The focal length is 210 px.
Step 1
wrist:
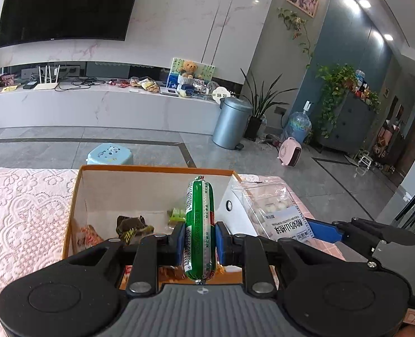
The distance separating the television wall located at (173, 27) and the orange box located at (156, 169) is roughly one hundred sixty centimetres.
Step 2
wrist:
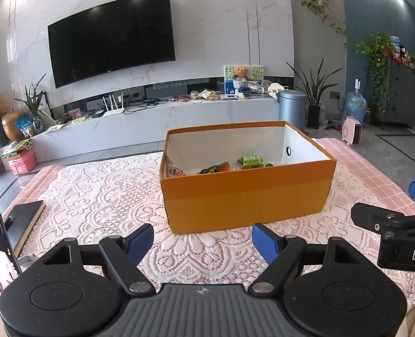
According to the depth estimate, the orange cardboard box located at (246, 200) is thirty-three centimetres from the camera.
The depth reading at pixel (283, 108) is one hundred sixty-six centimetres.
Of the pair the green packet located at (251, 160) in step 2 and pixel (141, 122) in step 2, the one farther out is pixel (141, 122) in step 2.
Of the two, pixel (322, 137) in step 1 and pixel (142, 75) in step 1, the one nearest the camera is pixel (142, 75) in step 1.
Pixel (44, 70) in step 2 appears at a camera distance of one hundred forty-seven centimetres.
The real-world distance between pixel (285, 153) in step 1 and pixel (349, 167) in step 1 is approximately one hundred sixty centimetres.
